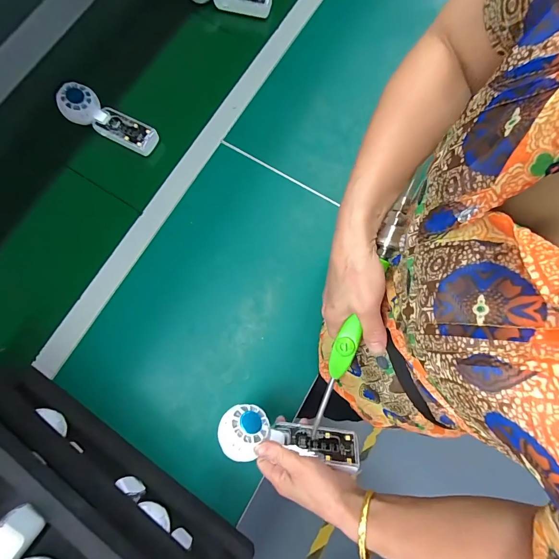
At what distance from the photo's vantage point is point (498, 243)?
0.17 m

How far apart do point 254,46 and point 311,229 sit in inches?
17.38

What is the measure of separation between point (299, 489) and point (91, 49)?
98.5 cm

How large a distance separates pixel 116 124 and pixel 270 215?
1.029 feet

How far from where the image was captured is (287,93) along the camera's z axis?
2.075 ft

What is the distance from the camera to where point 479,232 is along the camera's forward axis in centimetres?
17.1

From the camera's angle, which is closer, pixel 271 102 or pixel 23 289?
pixel 23 289

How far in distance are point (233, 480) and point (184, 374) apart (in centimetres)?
17.2

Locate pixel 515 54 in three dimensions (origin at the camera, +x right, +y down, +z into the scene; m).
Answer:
(0.127, -0.121, 0.173)

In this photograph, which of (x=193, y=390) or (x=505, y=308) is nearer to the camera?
(x=505, y=308)

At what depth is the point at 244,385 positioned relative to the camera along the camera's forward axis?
0.50 m

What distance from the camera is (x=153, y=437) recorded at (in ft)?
1.57

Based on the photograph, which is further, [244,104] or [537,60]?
[244,104]

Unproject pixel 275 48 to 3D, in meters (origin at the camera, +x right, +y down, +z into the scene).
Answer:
(-0.007, -0.454, 0.633)

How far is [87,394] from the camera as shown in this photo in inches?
18.96

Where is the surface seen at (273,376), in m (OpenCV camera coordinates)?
(-0.009, 0.153, 0.507)

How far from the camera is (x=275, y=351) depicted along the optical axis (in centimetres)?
51.4

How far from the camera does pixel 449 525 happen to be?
11.12 inches

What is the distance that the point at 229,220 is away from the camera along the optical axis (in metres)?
0.56

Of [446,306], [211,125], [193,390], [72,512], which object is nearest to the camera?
[446,306]

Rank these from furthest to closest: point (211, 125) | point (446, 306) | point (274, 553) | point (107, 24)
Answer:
point (274, 553) > point (107, 24) > point (211, 125) > point (446, 306)

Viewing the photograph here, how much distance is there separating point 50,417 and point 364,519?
423 millimetres

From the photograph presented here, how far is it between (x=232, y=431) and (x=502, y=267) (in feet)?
1.07
